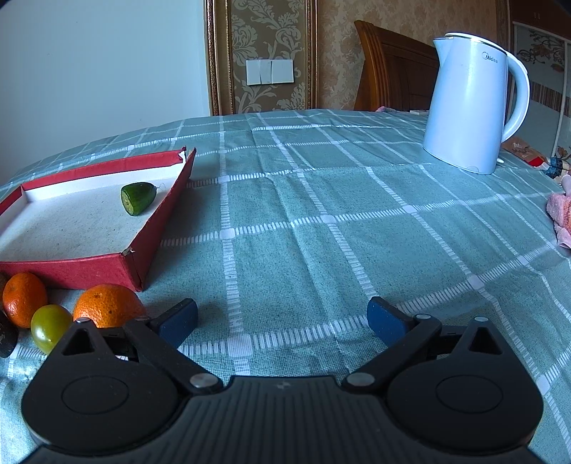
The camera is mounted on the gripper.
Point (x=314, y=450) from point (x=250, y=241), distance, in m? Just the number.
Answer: 0.181
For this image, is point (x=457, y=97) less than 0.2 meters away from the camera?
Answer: No
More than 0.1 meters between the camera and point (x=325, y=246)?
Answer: Yes
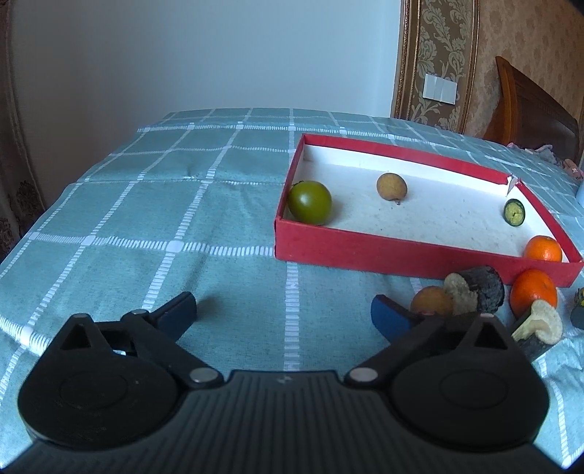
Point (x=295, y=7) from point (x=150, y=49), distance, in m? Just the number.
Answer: 0.426
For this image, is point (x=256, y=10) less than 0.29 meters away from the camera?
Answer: No
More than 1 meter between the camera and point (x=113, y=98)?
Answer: No
